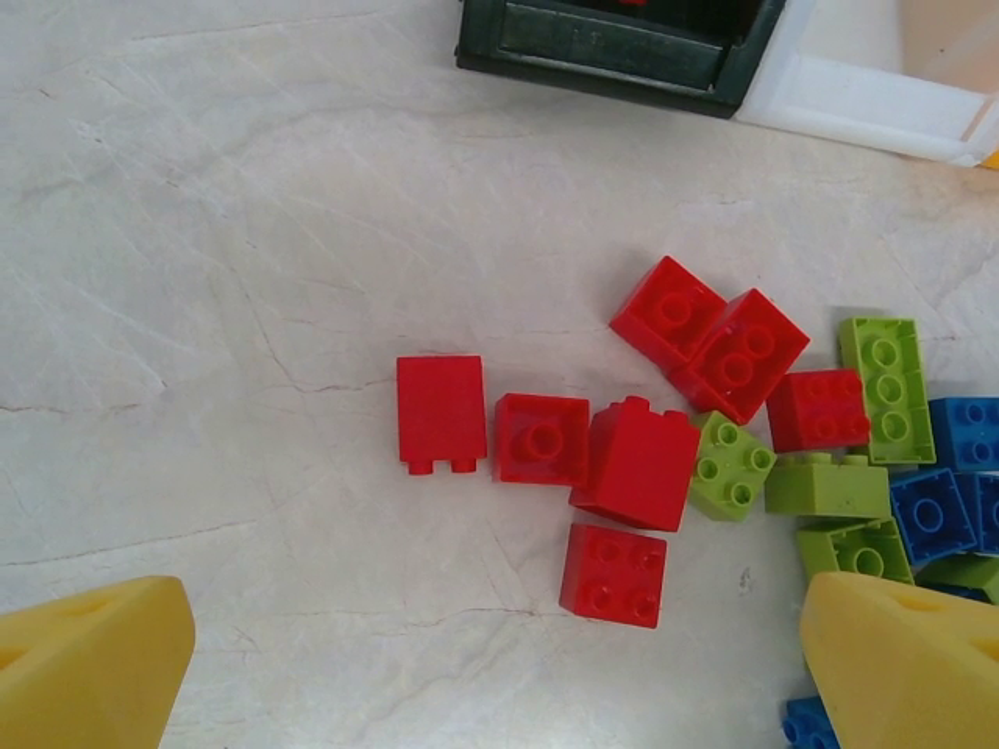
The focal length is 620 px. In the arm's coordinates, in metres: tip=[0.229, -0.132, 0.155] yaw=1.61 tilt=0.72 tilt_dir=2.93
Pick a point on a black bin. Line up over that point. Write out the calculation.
Black bin: at (609, 56)
Going straight down, the gripper lands at: (414, 561)
Error right in the image ≈ 0.070 m
Error up in the image ≈ 0.193 m
Image right, in the arm's axes = (cos(yaw), sin(yaw)) = (cos(1.61), sin(1.61)) = (-0.039, 0.999)
Image up, in the arm's axes = (-sin(yaw), cos(yaw)) = (-0.999, -0.039)
Move = error right × image right + error up × image up = 0.070 × (-0.039, 0.999) + 0.193 × (-0.999, -0.039) = (-0.196, 0.062) m
Goal = tip + move = (0.229, -0.132) + (-0.196, 0.062) = (0.033, -0.070) m
Length of the move = √((-0.196)² + 0.062²) = 0.206 m
Lined up already (within 0.02 m)? 0.206 ≥ 0.02, so no
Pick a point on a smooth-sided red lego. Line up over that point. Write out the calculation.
Smooth-sided red lego: at (440, 409)
Going straight down, the gripper lands at: (414, 561)
Error right in the image ≈ 0.007 m
Error up in the image ≈ 0.054 m
Image right, in the arm's axes = (cos(yaw), sin(yaw)) = (cos(1.61), sin(1.61)) = (-0.039, 0.999)
Image up, in the arm's axes = (-sin(yaw), cos(yaw)) = (-0.999, -0.039)
Move = error right × image right + error up × image up = 0.007 × (-0.039, 0.999) + 0.054 × (-0.999, -0.039) = (-0.054, 0.005) m
Goal = tip + move = (0.229, -0.132) + (-0.054, 0.005) = (0.175, -0.127) m
Length of the move = √((-0.054)² + 0.005²) = 0.054 m
Lined up already (within 0.02 m)? 0.054 ≥ 0.02, so no
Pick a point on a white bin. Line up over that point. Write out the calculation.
White bin: at (876, 111)
Going straight down, the gripper lands at: (414, 561)
Error right in the image ≈ 0.188 m
Error up in the image ≈ 0.182 m
Image right, in the arm's axes = (cos(yaw), sin(yaw)) = (cos(1.61), sin(1.61)) = (-0.039, 0.999)
Image up, in the arm's axes = (-sin(yaw), cos(yaw)) = (-0.999, -0.039)
Move = error right × image right + error up × image up = 0.188 × (-0.039, 0.999) + 0.182 × (-0.999, -0.039) = (-0.189, 0.181) m
Goal = tip + move = (0.229, -0.132) + (-0.189, 0.181) = (0.040, 0.049) m
Length of the move = √((-0.189)² + 0.181²) = 0.262 m
Lined up already (within 0.02 m)? 0.262 ≥ 0.02, so no
